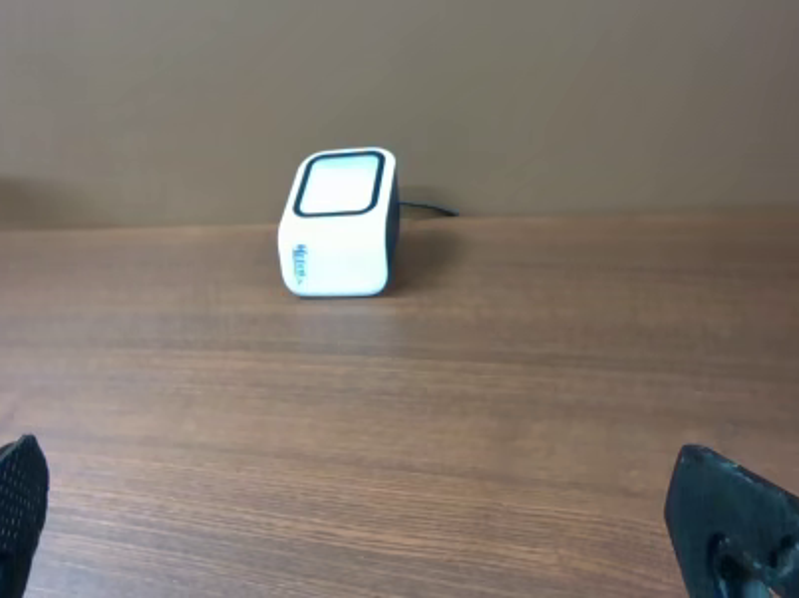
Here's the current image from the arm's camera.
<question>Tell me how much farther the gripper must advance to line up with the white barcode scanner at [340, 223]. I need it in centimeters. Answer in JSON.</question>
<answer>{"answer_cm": 40.0}</answer>
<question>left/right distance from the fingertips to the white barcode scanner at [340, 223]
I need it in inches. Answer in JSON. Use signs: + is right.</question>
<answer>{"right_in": -0.6}</answer>
